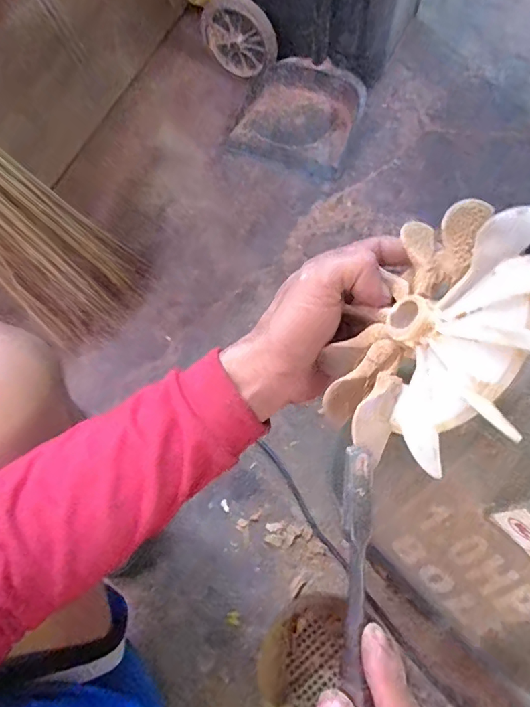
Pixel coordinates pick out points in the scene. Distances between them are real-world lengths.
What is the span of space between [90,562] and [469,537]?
0.26m

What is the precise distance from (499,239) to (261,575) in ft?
1.98

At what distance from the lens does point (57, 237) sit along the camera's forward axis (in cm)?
80.9

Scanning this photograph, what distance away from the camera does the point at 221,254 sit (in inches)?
35.13

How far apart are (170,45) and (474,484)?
3.985 feet

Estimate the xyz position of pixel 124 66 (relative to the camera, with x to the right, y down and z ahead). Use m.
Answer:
(-0.322, -0.658, 1.063)

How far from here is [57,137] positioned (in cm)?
100.2

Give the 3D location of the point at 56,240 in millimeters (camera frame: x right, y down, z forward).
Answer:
(-363, -198, 807)

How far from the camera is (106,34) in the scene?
1022 millimetres

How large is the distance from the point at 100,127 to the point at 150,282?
17.10 inches

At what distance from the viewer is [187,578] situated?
2.239ft

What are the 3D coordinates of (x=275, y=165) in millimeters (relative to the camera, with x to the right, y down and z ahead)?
(22, -403, 996)

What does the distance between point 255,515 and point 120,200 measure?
0.68 m

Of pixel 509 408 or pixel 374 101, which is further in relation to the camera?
pixel 374 101

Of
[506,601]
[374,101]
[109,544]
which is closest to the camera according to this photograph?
[109,544]

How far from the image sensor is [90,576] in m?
0.30

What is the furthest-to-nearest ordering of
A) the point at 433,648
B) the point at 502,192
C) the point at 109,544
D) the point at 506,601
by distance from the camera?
1. the point at 502,192
2. the point at 433,648
3. the point at 506,601
4. the point at 109,544

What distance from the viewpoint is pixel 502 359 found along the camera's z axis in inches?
8.34

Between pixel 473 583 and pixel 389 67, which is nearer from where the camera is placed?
pixel 473 583

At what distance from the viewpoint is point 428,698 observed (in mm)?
610

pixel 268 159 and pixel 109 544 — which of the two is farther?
pixel 268 159

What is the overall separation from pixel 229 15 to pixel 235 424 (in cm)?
101.4

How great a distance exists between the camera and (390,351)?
257 millimetres
